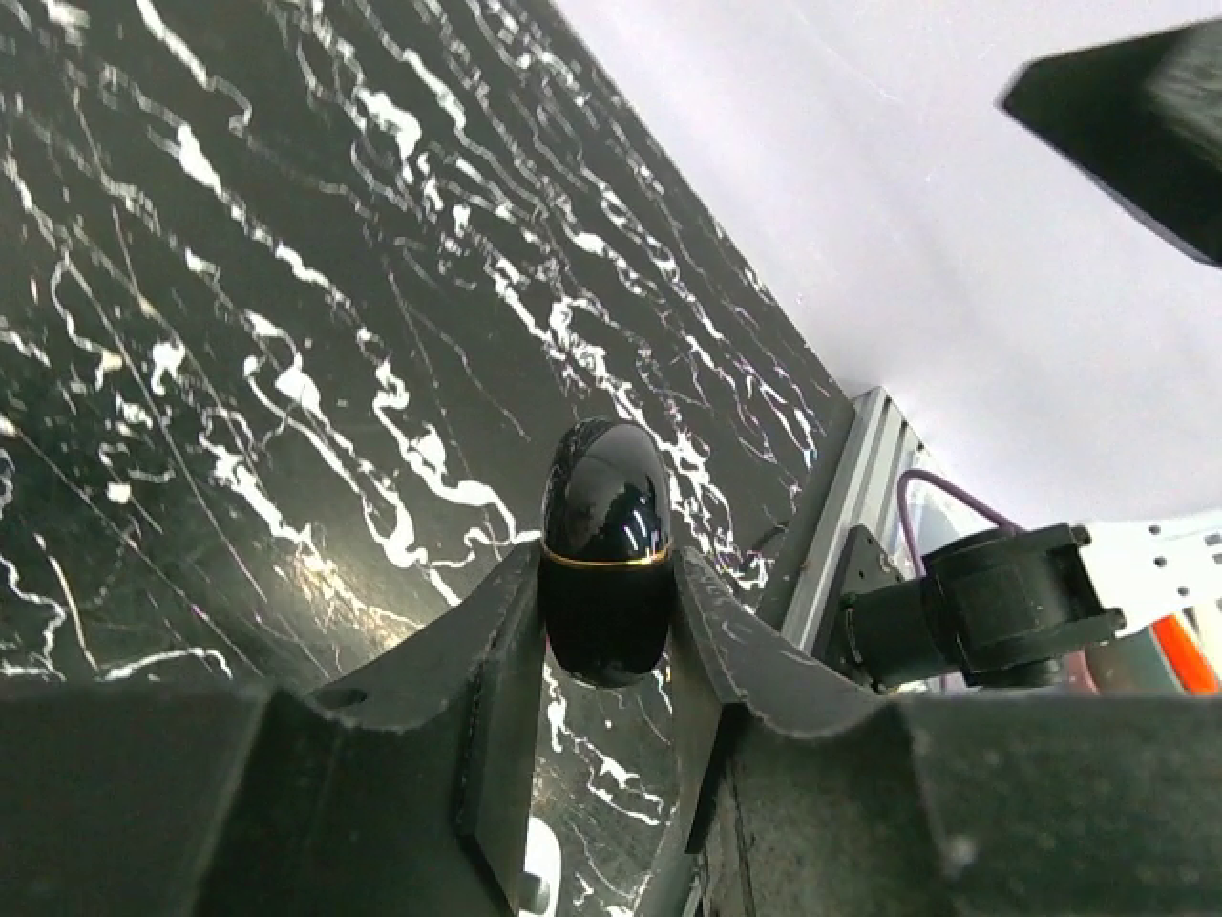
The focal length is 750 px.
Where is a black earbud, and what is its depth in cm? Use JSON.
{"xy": [604, 572], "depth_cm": 12.4}
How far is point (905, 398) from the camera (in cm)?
73.4
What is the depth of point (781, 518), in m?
0.51
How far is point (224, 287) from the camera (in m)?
0.30
